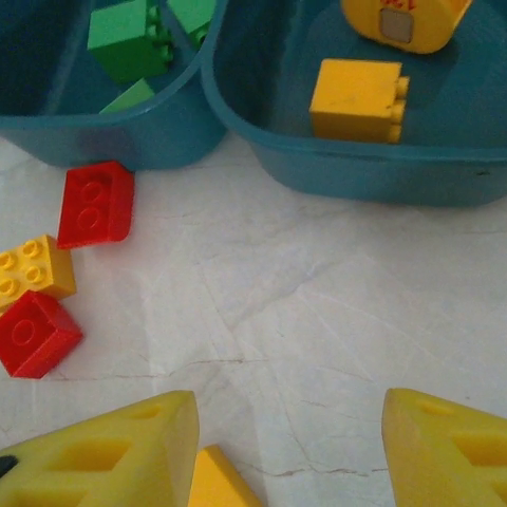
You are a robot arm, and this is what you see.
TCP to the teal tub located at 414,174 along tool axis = 9.4 cm.
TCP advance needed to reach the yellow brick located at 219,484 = 4.3 cm.
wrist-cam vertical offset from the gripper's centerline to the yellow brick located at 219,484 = Down: 8.7 cm.
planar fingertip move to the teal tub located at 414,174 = Right: 5.0 cm, up: 2.8 cm.
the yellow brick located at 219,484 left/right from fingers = Left: 2.8 cm.
